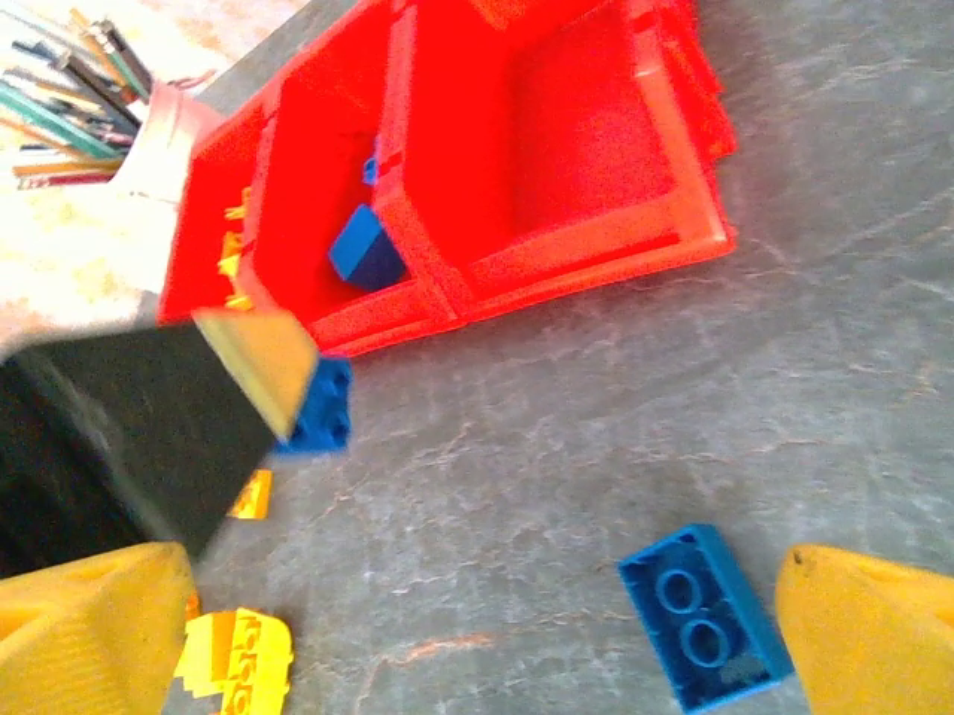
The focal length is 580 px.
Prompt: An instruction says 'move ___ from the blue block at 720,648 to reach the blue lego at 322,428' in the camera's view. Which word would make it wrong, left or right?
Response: right

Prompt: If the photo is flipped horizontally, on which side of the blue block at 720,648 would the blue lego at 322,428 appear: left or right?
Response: right

